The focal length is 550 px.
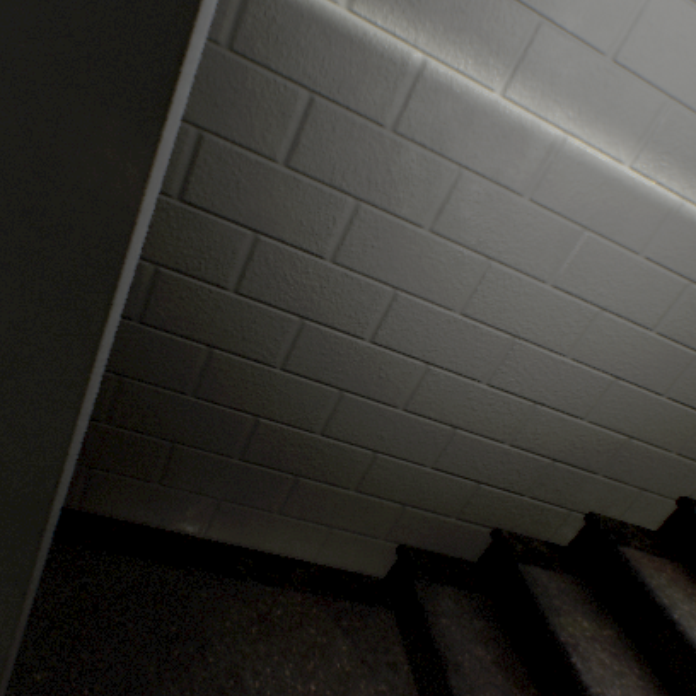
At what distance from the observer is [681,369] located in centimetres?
180

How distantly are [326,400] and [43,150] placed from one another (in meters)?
1.22

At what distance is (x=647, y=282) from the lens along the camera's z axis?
1.63m

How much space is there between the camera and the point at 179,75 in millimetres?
425

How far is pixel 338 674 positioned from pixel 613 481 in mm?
1148

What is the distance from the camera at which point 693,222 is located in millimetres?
1575

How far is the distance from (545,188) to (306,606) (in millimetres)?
1397

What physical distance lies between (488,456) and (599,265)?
67 centimetres

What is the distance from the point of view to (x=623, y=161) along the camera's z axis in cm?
146

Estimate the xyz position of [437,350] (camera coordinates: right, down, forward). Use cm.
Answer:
(25, 1, 160)

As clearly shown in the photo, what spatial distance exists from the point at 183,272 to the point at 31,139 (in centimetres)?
93

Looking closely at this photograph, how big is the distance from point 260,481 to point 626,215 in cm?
128

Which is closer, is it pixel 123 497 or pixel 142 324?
pixel 142 324

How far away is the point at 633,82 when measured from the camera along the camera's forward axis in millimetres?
1378

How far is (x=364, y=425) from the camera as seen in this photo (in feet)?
5.46

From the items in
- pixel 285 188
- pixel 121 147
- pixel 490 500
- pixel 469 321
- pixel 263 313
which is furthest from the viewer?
pixel 490 500

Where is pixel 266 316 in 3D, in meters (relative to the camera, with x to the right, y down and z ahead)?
(-0.22, -0.08, 1.45)

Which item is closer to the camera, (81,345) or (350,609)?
(81,345)

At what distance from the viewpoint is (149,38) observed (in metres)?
0.41

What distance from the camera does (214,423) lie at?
5.12 ft

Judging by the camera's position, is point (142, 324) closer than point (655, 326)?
Yes

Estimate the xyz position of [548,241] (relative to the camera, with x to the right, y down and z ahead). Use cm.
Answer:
(52, -28, 151)

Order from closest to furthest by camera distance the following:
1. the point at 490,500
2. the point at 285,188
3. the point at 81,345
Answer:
the point at 81,345 → the point at 285,188 → the point at 490,500
